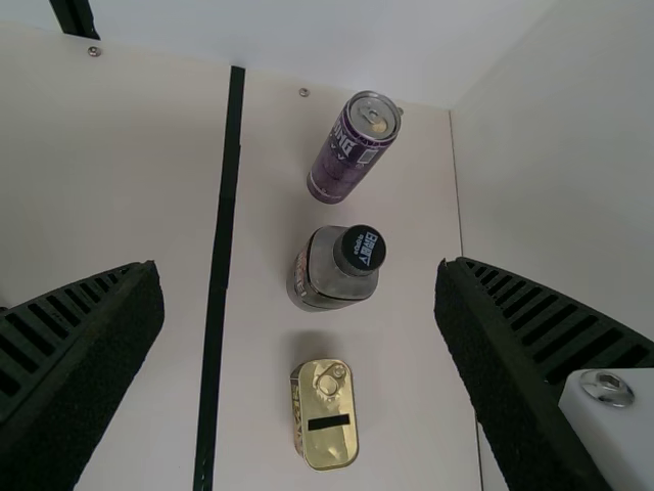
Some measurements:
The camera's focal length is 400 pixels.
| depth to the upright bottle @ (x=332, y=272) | 338 mm |
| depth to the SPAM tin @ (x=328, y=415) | 387 mm |
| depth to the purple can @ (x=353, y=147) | 382 mm |
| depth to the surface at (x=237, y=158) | 487 mm |
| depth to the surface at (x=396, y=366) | 469 mm |
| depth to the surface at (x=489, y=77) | 521 mm |
